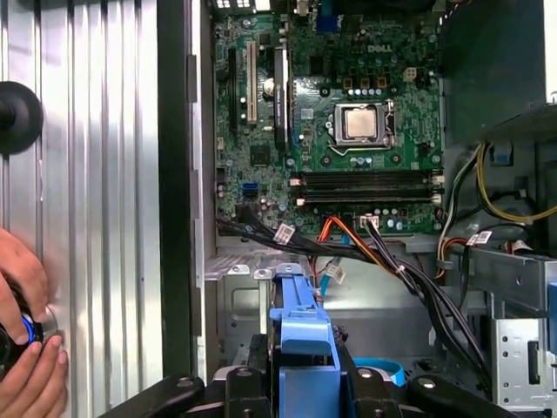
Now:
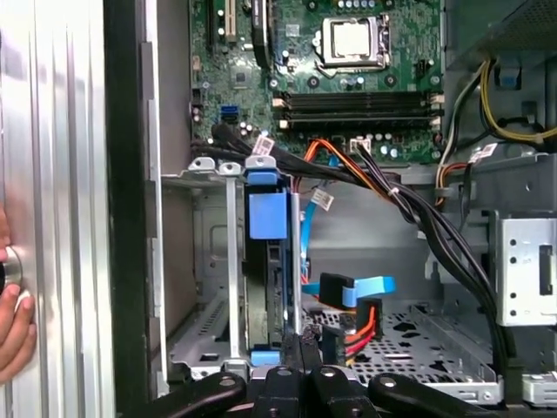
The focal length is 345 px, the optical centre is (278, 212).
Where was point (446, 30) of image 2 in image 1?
[445, 113]
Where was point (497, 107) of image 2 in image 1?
[492, 181]
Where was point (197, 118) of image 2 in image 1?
[221, 194]
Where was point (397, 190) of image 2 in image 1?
[403, 267]
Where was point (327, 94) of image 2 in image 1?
[339, 172]
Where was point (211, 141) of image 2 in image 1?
[234, 216]
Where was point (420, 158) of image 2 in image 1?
[423, 229]
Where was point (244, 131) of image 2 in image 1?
[264, 207]
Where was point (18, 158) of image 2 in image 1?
[56, 225]
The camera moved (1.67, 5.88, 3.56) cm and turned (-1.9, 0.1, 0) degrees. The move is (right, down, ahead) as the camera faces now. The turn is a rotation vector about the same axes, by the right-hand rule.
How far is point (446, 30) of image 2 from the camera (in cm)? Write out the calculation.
Same point in image 1: (445, 113)
Lens distortion: small
Corrected for the turn = (445, 113) rotated by (1.9, -0.1, 0) degrees = (446, 101)
Shift in y = 101 - 30 = 71 px
Pixels from centre = 101 - 212 = -111 px
Depth = (focal length × move down - pixels from centre × move ahead) / shift = (345 × 5.88 - (-111) × 3.56) / 71 = (2028.6 - (-395.16)) / 71 = 2423.76 / 71 = 34.1 cm
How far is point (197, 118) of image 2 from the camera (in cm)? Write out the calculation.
Same point in image 1: (221, 194)
Lens distortion: small
Corrected for the turn = (221, 194) rotated by (1.9, -0.1, 0) degrees = (220, 182)
Shift in y = 182 - 118 = 64 px
Pixels from centre = 182 - 212 = -30 px
Depth = (focal length × move down - pixels from centre × move ahead) / shift = (345 × 5.88 - (-30) × 3.56) / 64 = (2028.6 - (-106.8)) / 64 = 2135.4 / 64 = 33.4 cm
